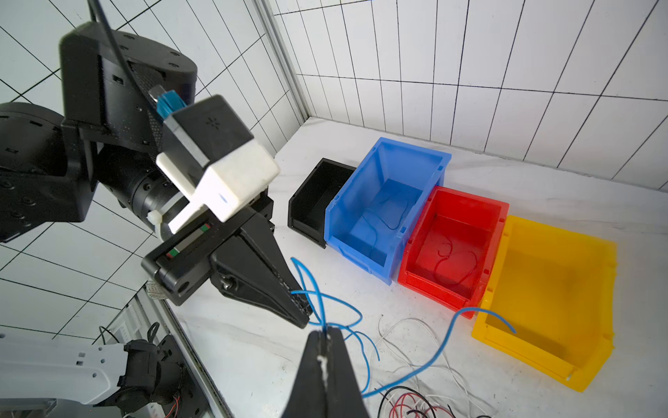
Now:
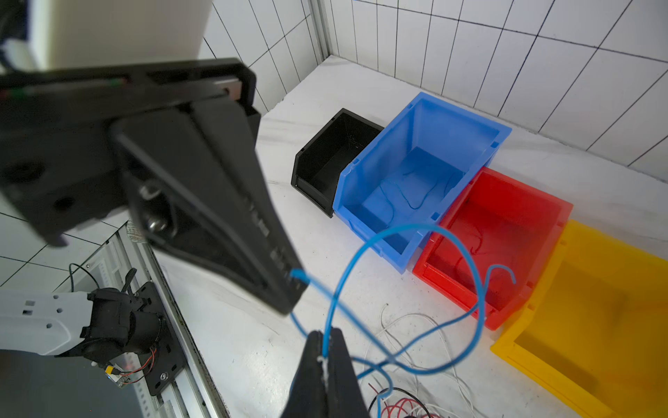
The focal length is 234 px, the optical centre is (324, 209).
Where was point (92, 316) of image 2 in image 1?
[127, 366]
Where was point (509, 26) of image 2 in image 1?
[437, 81]
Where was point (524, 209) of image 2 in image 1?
[477, 214]
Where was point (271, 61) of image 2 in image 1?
[261, 129]
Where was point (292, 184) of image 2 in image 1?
[289, 226]
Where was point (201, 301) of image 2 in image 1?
[218, 344]
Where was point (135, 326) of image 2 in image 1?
[160, 375]
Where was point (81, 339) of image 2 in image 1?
[118, 387]
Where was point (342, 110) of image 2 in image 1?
[323, 159]
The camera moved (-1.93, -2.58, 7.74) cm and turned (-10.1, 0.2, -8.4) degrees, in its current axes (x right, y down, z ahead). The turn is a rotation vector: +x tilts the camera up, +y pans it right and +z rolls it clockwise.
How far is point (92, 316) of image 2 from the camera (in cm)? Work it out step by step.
Same point in image 1: (127, 366)
Lens distortion: small, but non-square pixels can throw off triangulation
Depth ≈ 33.7 cm
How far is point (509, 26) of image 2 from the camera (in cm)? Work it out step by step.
Same point in image 1: (437, 81)
Lens distortion: small, but non-square pixels can throw off triangulation
Depth ≈ 39.0 cm
